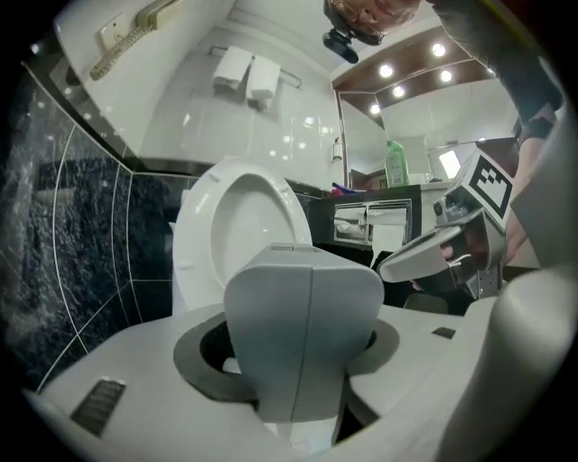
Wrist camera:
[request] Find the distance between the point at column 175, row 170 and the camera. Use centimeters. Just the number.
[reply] 41.0
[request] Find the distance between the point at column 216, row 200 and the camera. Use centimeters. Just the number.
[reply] 27.9
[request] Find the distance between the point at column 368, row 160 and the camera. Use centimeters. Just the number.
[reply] 99.1
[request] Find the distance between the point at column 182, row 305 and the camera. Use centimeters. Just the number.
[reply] 28.5
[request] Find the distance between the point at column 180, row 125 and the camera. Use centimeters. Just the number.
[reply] 39.0
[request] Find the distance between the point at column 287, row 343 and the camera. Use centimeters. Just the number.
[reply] 6.1
